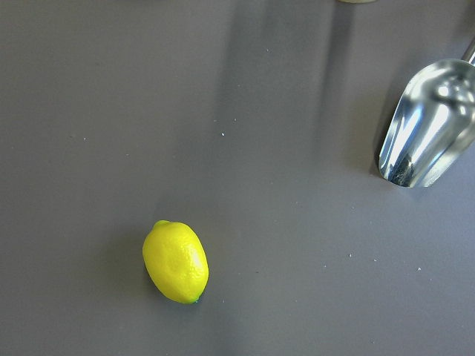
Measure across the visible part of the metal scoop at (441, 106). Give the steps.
Real size ≈ 15.2 cm
Opposite edges: (412, 186), (459, 59)
Size in the image = √((459 − 412)² + (186 − 59)²) = 135 px
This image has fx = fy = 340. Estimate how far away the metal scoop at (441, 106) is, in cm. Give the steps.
Depth = focal length × real size / size in the image = 340 × 15.2 / 135 = 38.3 cm
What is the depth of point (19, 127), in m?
0.417
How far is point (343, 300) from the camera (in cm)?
39.8
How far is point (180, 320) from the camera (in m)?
0.397
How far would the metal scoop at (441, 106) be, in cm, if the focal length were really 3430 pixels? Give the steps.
Depth = focal length × real size / size in the image = 3430 × 15.2 / 135 = 386.2 cm
